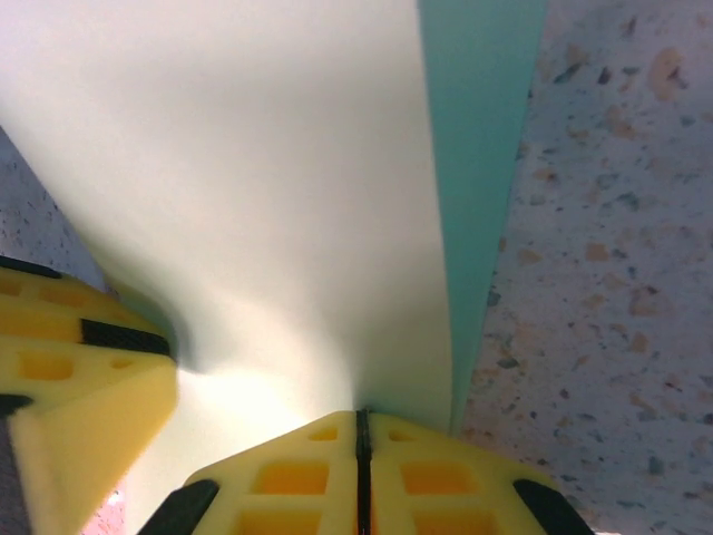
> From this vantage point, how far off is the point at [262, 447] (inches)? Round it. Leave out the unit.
3
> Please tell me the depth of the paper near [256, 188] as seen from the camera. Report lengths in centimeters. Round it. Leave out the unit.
9
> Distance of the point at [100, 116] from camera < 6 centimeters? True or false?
false
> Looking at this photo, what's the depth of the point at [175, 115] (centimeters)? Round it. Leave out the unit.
9
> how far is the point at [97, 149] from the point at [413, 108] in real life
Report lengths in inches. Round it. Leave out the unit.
3
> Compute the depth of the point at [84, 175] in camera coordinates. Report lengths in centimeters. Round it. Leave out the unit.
11
